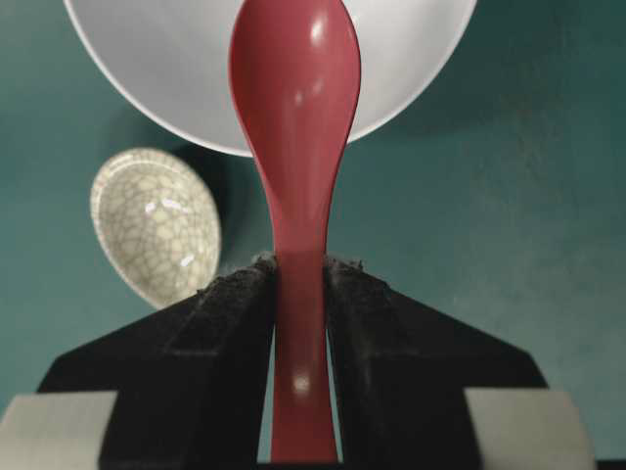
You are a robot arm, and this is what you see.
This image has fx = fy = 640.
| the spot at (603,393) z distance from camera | 35 centimetres |
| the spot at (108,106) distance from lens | 31 centimetres |
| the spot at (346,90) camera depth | 17 centimetres |
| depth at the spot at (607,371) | 35 centimetres |
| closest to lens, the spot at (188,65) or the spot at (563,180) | the spot at (188,65) |
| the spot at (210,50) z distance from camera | 27 centimetres |
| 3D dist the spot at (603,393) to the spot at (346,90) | 27 centimetres |
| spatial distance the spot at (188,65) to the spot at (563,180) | 18 centimetres |
